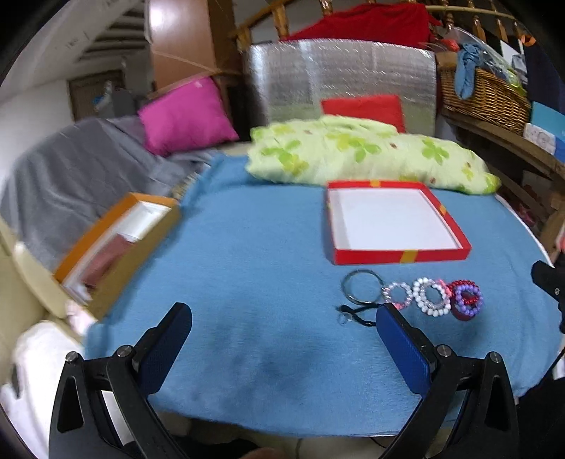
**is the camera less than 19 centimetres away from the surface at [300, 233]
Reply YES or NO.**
NO

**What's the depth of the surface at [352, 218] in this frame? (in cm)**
42.7 centimetres

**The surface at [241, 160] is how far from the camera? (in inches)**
27.5 inches

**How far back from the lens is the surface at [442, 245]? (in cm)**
32.9 centimetres

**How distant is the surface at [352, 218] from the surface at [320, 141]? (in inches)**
10.2 inches

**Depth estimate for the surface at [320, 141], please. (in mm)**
542 millimetres

